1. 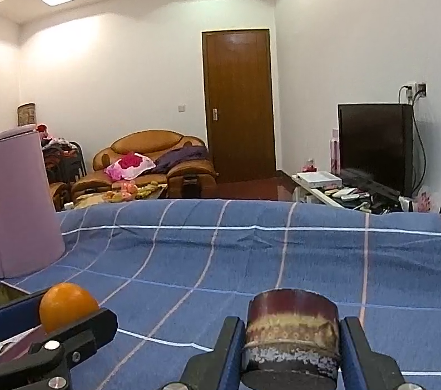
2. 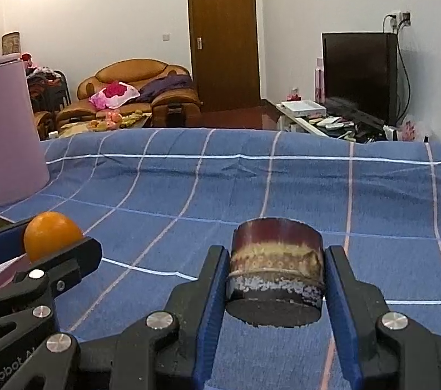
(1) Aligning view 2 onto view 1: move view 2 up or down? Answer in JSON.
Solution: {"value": "down"}
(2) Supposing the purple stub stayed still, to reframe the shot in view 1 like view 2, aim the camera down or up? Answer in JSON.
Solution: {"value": "down"}
